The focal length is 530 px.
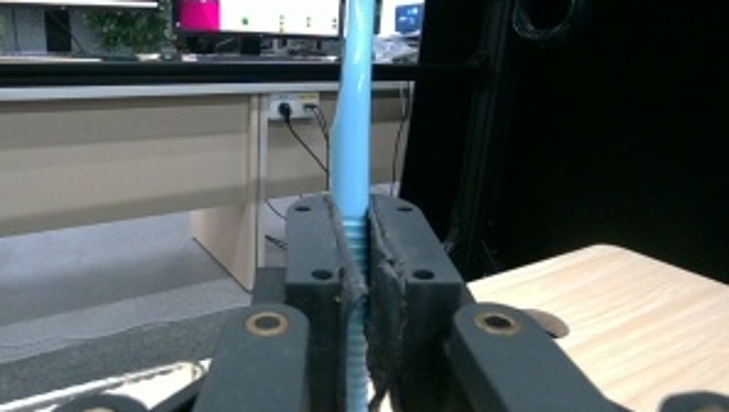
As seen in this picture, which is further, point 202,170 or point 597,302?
point 202,170

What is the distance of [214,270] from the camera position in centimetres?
192.1

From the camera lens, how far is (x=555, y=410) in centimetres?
5.8

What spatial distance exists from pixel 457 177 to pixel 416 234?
148.2 cm

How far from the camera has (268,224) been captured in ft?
5.999

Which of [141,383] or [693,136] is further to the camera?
[693,136]

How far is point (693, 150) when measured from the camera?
1.144 m

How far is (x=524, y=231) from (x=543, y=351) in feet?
4.869

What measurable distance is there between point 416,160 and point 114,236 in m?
1.348

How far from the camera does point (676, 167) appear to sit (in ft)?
3.845

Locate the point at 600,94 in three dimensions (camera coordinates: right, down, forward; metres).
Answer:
(0.535, -0.257, 1.280)

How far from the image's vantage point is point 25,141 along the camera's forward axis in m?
1.222

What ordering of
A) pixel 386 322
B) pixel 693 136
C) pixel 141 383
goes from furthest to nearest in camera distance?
pixel 693 136, pixel 141 383, pixel 386 322

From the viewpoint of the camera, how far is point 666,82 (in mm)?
1171

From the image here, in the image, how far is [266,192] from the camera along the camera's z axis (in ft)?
5.283

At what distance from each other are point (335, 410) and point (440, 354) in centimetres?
1.9

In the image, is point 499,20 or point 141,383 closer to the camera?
point 141,383

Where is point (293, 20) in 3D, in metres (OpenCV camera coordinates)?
(-0.247, -0.635, 1.796)

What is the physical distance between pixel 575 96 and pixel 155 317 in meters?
1.324

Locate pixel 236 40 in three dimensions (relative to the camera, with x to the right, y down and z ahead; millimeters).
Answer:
(-438, -567, 1772)

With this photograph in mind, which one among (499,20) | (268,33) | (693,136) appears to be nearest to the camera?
(693,136)

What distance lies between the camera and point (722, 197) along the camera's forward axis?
1.113 m
